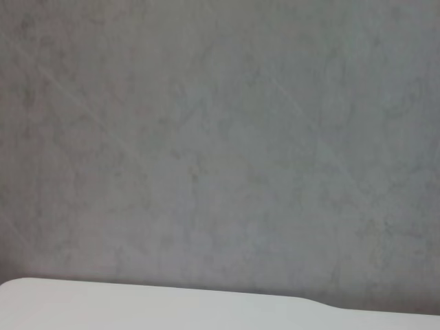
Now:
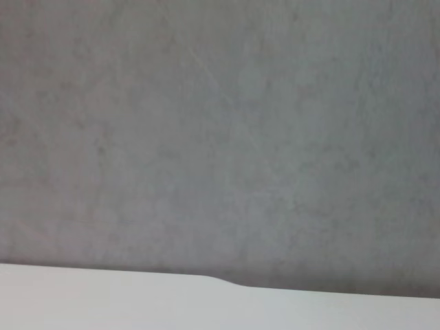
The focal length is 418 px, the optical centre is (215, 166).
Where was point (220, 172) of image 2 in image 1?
[307, 195]
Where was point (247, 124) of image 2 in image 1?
[332, 148]
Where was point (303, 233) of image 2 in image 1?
[395, 255]
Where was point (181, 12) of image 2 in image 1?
[265, 48]
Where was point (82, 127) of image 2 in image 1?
[178, 158]
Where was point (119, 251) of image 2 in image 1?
[213, 272]
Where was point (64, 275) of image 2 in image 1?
[166, 294]
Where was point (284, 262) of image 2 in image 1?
[376, 285]
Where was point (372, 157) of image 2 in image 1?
out of view
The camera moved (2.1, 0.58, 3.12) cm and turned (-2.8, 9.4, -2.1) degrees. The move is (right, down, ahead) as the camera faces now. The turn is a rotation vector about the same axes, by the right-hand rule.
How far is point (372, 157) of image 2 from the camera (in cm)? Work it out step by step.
In image 1: out of view, so can't triangulate
Depth ≈ 54.3 cm
